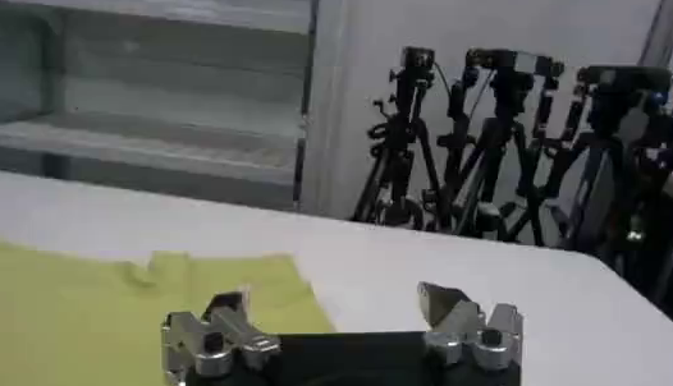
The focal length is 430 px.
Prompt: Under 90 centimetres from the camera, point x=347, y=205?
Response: No.

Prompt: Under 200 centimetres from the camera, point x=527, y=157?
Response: Yes.

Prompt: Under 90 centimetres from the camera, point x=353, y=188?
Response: No.

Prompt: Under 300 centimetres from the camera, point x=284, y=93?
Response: Yes.

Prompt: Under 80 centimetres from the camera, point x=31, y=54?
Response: No.

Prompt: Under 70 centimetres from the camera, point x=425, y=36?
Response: No.

